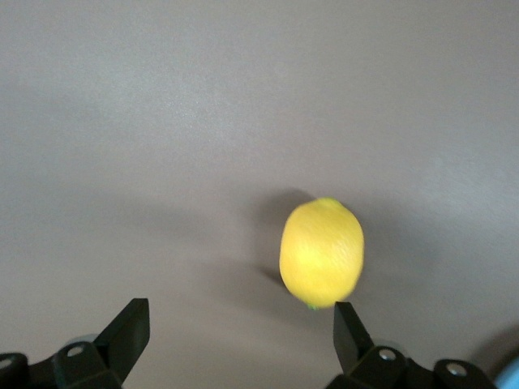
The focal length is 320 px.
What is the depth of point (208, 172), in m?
0.28
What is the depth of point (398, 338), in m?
0.29
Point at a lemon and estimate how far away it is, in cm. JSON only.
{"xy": [321, 253], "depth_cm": 21.8}
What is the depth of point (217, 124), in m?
0.27
